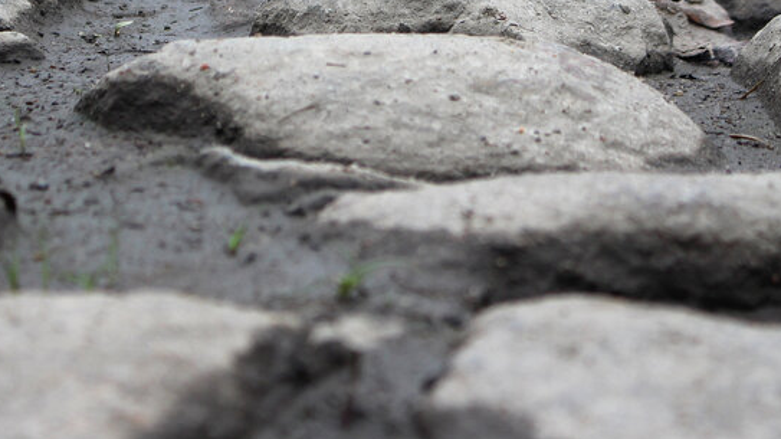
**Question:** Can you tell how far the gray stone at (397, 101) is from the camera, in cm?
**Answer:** 66.4 cm

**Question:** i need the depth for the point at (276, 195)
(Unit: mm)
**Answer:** 641 mm

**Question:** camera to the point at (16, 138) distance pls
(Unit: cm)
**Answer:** 67.1 cm

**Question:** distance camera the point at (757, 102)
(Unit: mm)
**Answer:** 732 mm

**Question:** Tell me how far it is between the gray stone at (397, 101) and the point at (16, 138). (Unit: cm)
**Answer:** 12.9 cm

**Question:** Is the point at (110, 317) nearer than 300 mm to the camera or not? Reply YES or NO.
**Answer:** NO

